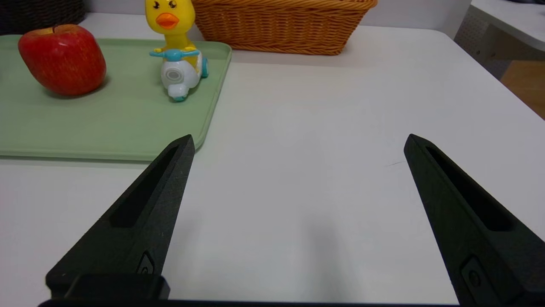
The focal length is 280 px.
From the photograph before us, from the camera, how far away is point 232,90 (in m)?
0.361

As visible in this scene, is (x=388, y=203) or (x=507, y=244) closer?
(x=507, y=244)

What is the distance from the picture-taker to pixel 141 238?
72mm

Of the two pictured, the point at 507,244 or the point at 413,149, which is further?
the point at 413,149

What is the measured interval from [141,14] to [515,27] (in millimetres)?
792

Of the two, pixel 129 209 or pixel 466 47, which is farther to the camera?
pixel 466 47

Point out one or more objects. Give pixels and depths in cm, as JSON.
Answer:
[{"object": "table", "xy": [319, 170], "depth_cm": 26.0}]

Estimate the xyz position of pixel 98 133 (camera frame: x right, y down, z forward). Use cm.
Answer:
(-18.3, -2.3, 28.5)

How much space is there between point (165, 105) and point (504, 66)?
3.424 feet

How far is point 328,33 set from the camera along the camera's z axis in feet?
1.354

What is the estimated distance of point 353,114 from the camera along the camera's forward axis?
1.076ft

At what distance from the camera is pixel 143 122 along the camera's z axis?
30.1 cm

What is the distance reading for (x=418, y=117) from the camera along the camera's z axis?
32.9cm

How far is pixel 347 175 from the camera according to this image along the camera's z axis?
257 mm

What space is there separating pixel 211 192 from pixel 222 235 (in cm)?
4.3

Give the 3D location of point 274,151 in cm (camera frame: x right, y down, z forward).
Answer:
(0.0, -0.4, 27.7)

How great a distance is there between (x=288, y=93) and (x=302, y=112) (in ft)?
0.152

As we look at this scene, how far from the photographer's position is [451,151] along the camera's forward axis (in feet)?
0.941
